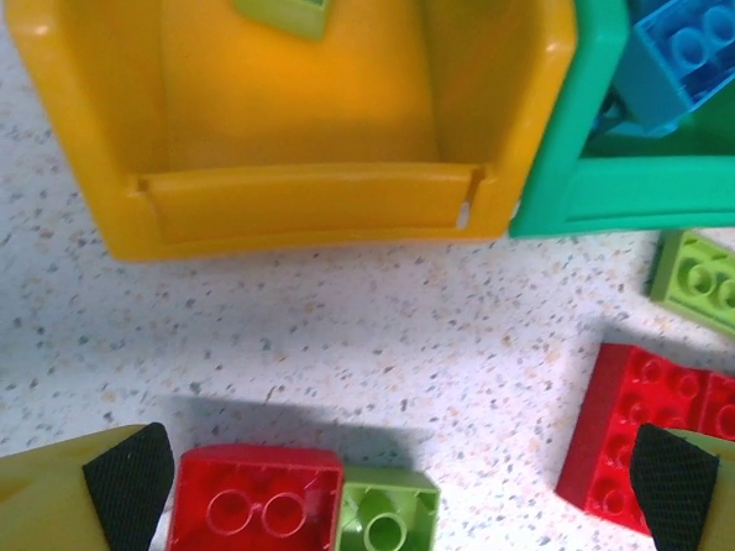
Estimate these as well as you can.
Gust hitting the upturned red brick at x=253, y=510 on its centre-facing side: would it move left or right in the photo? left
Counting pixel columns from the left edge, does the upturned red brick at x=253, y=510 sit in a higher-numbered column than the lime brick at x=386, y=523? no
